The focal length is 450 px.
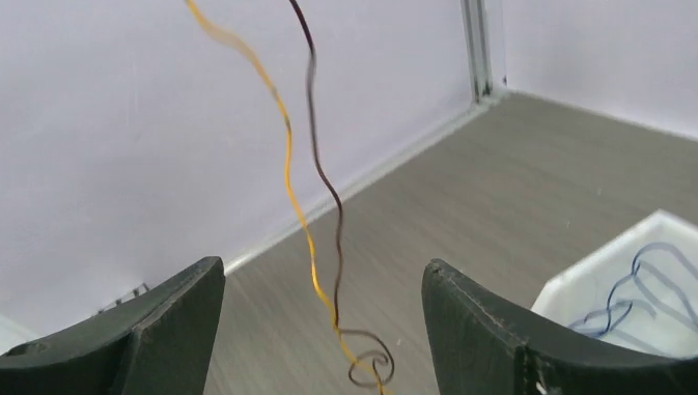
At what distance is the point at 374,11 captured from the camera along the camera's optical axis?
734mm

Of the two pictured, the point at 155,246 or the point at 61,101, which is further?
the point at 155,246

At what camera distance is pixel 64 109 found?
549 millimetres

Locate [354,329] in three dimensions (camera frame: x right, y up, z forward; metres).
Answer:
(0.006, -0.157, 0.529)

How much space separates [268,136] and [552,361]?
68.5 centimetres

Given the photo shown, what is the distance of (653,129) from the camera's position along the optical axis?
0.654 meters

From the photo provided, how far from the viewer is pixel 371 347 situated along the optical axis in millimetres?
502

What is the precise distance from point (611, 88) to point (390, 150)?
1.212 feet

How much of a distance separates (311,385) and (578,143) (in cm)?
51.3

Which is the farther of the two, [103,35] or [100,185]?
[100,185]

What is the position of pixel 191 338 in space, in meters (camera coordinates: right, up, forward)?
(-0.040, -0.036, 0.112)

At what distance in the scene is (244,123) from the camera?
689mm

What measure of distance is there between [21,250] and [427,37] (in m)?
0.722

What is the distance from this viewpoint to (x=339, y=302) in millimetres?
569

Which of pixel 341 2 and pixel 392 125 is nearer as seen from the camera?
pixel 341 2

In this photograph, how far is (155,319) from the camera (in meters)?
0.089

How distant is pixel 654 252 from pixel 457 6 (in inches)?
21.96

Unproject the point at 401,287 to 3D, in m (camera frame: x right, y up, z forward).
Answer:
(0.065, -0.113, 0.559)

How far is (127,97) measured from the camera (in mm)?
583

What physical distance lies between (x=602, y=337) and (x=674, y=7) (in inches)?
16.87

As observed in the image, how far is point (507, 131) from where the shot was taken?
754 millimetres

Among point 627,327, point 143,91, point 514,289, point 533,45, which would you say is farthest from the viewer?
point 533,45

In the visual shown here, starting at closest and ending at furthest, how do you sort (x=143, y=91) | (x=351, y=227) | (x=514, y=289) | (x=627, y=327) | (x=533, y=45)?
(x=627, y=327), (x=514, y=289), (x=143, y=91), (x=351, y=227), (x=533, y=45)
